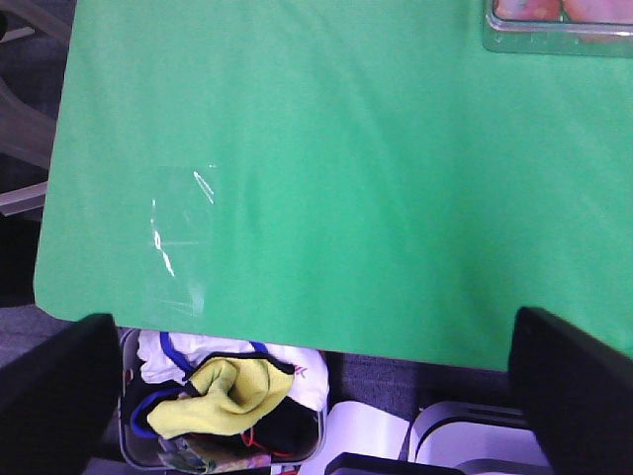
The distance of the surface at (529, 204) from the surface at (244, 167) is about 21.0 cm.
The camera is separated from the surface at (191, 53) by 39.0 cm.
Seen from the camera, the surface at (529, 204) lies at a depth of 34.9 cm.
Between the surface at (258, 41) and the surface at (226, 78), the distance is 3.9 cm.
The surface at (467, 190) lies at a distance from the surface at (191, 53) of about 23.9 cm.
The camera is separated from the surface at (150, 85) by 39.1 cm.
